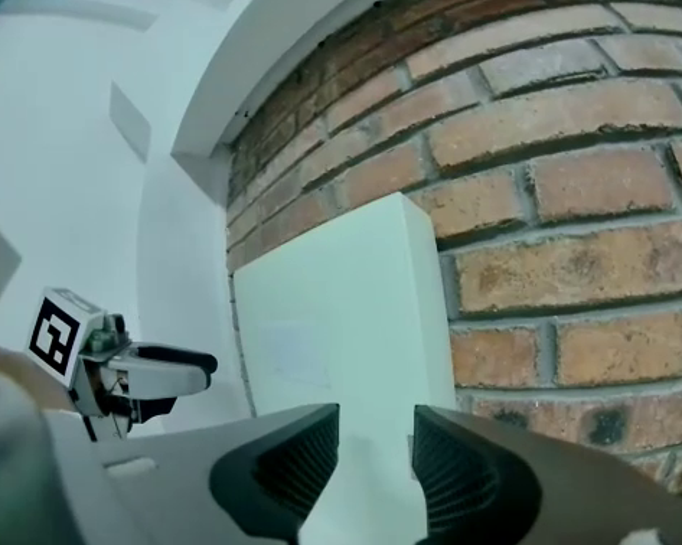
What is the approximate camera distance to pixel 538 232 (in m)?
0.11

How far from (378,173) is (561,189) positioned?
15.9 cm

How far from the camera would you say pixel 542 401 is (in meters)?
0.10

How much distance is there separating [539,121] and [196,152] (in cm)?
63.6

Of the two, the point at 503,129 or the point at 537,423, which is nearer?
the point at 537,423

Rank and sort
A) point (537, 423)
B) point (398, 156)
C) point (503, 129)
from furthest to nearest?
point (398, 156)
point (503, 129)
point (537, 423)

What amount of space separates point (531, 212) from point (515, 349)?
0.323 ft

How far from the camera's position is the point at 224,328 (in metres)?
0.46

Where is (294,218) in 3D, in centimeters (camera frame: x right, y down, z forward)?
(-6.4, -7.5, 30.5)

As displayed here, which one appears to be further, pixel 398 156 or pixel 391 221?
pixel 398 156

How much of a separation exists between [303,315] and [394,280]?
86 mm

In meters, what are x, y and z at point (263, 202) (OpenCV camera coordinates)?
(-0.137, -0.122, 0.377)

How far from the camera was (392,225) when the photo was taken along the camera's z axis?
128mm

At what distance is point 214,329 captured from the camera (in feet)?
1.46

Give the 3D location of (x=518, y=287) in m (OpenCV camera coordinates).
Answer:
(0.121, 0.008, 0.120)

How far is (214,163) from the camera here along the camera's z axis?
51.0 cm

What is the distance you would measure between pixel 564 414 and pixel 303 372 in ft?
0.69

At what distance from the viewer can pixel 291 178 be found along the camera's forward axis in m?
0.32

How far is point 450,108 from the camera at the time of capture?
0.518 ft

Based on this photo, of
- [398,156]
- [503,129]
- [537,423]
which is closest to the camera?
[537,423]

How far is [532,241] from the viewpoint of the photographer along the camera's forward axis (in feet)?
0.38

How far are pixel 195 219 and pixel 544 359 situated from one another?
62.5 centimetres
